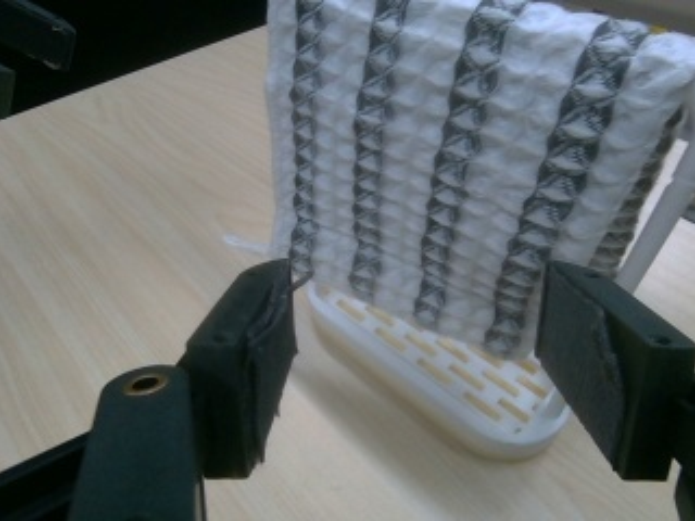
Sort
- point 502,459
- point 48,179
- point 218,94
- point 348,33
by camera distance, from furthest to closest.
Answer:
point 218,94
point 48,179
point 502,459
point 348,33

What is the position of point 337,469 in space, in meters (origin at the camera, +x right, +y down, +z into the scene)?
(-0.005, 0.107, 0.240)

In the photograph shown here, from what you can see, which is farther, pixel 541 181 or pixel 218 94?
pixel 218 94

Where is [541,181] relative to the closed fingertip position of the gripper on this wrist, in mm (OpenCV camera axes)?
(44, -31, 28)

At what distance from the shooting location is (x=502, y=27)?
0.128 meters

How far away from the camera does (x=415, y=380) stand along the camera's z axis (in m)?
0.244

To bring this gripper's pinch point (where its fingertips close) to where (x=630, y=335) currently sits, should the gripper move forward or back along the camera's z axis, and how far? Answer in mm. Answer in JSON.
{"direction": "back", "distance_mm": 42}

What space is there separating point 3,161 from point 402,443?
0.437 m

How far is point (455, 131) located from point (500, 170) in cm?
1.9

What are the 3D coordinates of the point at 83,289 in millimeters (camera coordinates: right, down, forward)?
(-180, 20, 332)

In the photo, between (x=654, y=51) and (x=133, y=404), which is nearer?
(x=133, y=404)

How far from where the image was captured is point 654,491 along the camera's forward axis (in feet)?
0.726

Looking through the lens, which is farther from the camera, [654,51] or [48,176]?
[48,176]

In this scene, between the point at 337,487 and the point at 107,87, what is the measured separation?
1.639 feet

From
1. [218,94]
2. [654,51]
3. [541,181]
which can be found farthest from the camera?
[218,94]

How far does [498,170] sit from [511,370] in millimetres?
149

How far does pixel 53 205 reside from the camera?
39.8 centimetres

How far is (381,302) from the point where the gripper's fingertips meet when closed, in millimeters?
116

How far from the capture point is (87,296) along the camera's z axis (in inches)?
12.92

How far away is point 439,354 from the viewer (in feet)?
0.877

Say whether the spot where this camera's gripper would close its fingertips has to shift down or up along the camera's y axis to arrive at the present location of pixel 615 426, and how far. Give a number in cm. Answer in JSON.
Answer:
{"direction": "down", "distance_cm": 2.0}

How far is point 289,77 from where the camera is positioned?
18.5 centimetres

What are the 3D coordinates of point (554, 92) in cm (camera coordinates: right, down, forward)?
(5.6, -4.6, 12.5)

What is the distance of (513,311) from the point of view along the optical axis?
18.8 cm

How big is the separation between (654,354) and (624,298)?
0.016 meters

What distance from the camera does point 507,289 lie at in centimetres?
17.7

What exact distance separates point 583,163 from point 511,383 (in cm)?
15.7
